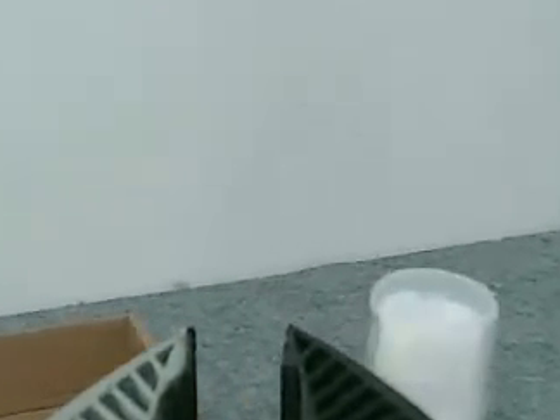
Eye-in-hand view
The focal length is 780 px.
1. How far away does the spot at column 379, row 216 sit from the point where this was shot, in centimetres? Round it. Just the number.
71
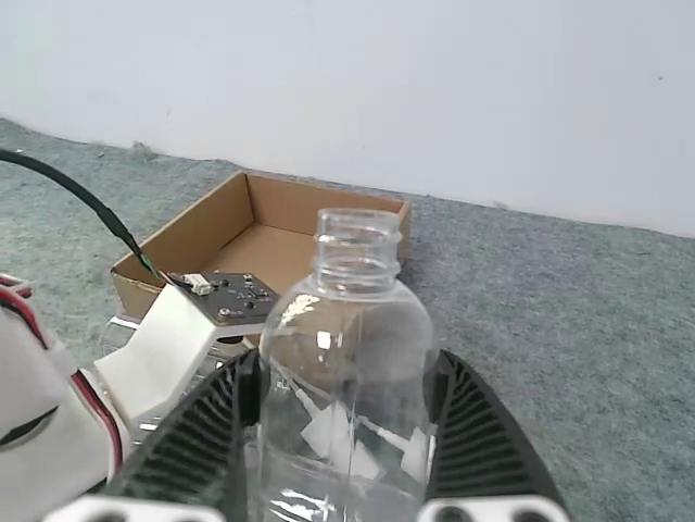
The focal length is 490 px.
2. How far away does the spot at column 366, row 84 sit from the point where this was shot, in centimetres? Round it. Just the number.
45
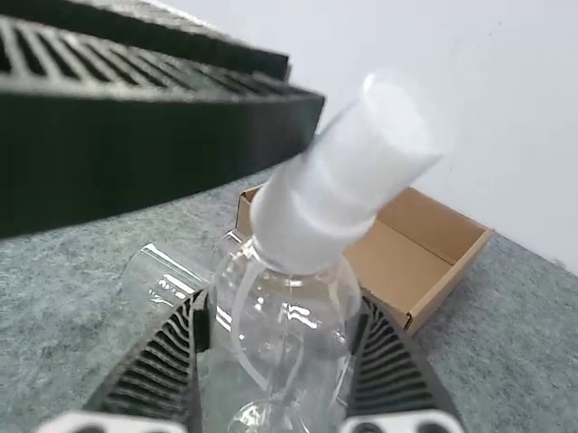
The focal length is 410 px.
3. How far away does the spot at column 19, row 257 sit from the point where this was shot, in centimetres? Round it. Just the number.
28
